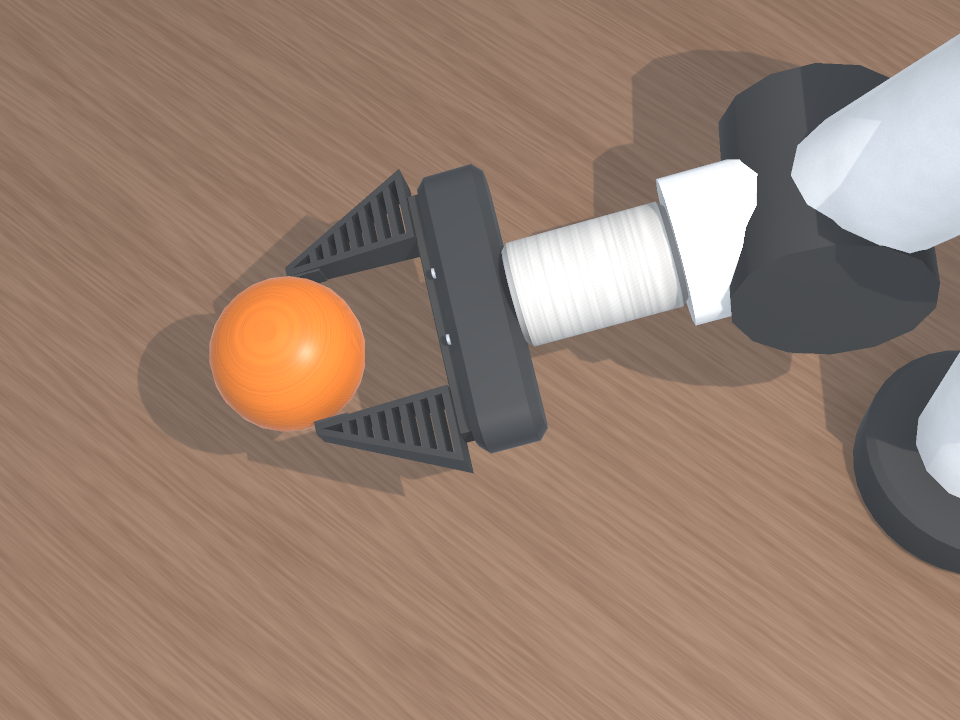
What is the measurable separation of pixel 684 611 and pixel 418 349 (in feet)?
0.680

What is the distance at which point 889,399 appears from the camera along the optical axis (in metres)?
0.771

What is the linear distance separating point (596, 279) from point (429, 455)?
11.0 centimetres

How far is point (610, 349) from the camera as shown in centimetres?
82.2

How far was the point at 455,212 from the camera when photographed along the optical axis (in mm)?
686

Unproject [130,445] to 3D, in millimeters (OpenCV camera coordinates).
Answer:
(-188, 46, 784)

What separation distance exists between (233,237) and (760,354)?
31.2 centimetres

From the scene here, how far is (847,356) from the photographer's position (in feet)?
2.705

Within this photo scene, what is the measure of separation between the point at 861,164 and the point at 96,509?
1.403 ft

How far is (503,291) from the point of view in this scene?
2.201ft

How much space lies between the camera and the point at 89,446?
0.783 meters

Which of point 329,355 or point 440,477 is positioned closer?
point 329,355

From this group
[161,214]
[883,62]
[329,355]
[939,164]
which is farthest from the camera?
[883,62]

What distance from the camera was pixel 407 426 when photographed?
2.179 ft

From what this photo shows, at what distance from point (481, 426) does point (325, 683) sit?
16.7cm

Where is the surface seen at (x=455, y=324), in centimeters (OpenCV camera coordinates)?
(-1.1, -1.6, 66.9)

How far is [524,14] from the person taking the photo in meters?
0.947

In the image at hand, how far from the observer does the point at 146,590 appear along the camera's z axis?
2.438 feet

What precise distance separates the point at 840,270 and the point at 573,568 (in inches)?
8.82

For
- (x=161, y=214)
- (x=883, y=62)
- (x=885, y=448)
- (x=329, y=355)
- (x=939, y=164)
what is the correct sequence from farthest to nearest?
(x=883, y=62) → (x=161, y=214) → (x=885, y=448) → (x=329, y=355) → (x=939, y=164)

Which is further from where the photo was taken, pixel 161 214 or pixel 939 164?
pixel 161 214

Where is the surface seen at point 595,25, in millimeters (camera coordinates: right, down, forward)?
(75, -217, 944)
